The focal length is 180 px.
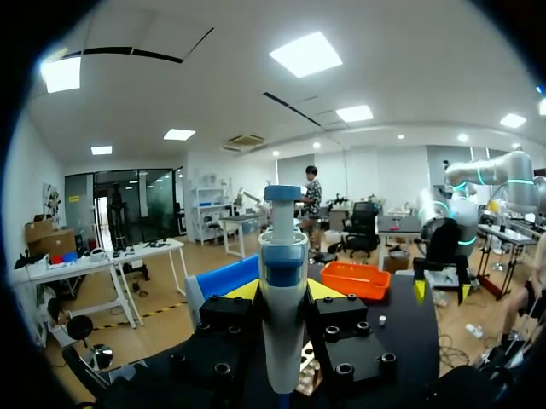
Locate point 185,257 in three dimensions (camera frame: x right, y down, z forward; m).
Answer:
(-2.008, 0.922, 3.315)

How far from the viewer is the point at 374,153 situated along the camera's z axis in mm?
4590

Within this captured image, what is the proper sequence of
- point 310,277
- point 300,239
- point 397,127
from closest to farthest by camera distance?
point 300,239 → point 310,277 → point 397,127

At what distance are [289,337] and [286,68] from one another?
90.61 inches

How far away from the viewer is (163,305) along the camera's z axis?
63.04 inches

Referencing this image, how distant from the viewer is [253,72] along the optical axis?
1.62 meters

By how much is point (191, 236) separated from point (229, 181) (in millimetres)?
2001

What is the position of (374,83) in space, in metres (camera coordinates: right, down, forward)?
(1.235, -1.741, 1.710)

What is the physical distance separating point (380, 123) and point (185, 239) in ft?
19.51

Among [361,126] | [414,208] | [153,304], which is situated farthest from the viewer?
[414,208]

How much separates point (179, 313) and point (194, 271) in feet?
4.07

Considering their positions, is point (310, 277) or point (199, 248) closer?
point (310, 277)

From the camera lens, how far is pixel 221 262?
3.10m

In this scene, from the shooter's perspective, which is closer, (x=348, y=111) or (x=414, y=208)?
(x=348, y=111)

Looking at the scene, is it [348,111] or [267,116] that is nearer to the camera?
[348,111]

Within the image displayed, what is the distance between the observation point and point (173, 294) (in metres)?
1.89

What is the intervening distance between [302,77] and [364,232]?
8.174ft

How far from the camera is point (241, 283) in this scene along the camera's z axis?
40.1 cm

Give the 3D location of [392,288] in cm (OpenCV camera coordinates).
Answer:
(49.0, 33.2, 64.5)

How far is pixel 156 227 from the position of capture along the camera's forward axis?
463.9 cm

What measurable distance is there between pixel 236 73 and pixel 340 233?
11.438 ft

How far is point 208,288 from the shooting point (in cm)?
33.4

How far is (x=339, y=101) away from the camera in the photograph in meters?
2.40
